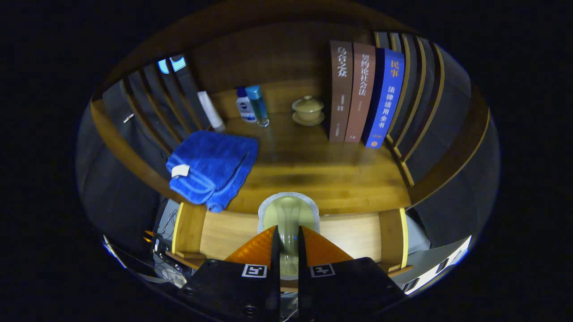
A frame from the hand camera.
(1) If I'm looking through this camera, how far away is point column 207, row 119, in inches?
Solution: 15.4
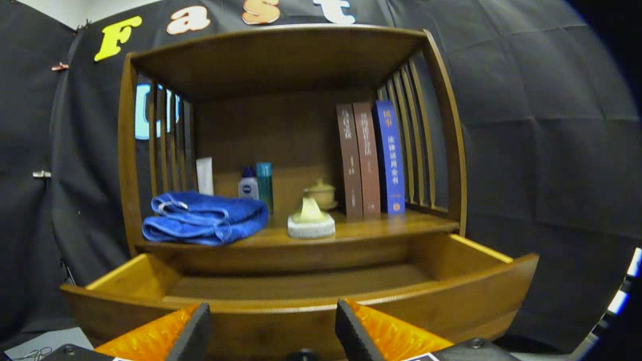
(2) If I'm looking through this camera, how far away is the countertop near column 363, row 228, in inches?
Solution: 16.5
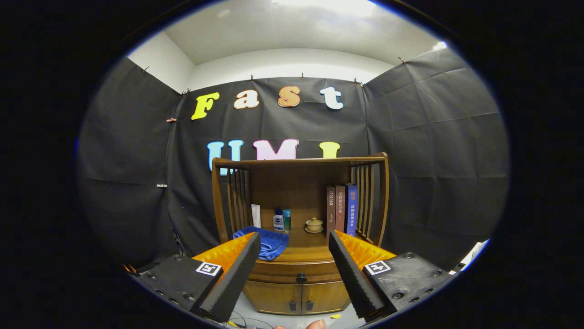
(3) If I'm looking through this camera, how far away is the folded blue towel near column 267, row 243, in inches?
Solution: 17.9
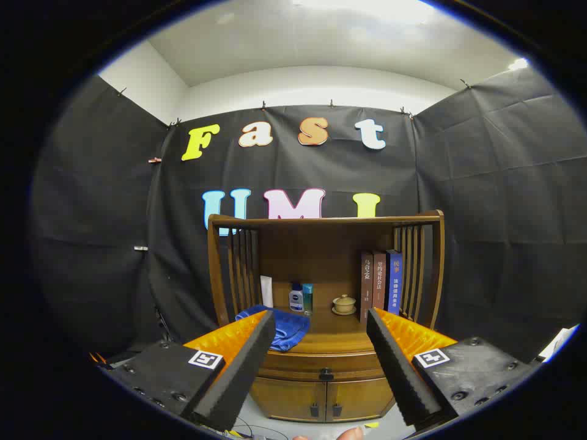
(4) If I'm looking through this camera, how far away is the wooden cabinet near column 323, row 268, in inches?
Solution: 28.5
